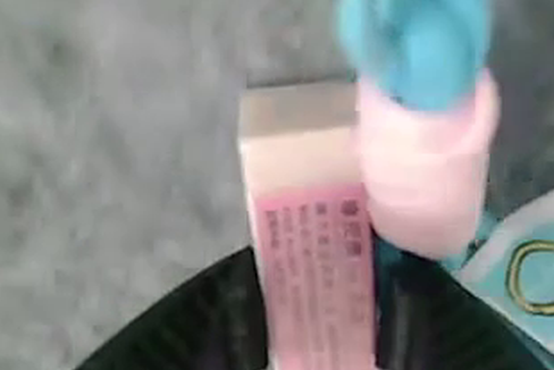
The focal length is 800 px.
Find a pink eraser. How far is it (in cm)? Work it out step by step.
Location: (306, 197)
Edges: (261, 280), (372, 266)
Span in pixels = √((372 − 261)² + (280 − 266)²) = 112 px
Physical span ≈ 1.6 cm
Depth = focal length × physical span ÷ span in pixels = 800 × 1.6 ÷ 112 = 11.4 cm
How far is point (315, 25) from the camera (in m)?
0.109
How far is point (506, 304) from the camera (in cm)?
12.9
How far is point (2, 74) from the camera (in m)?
0.117
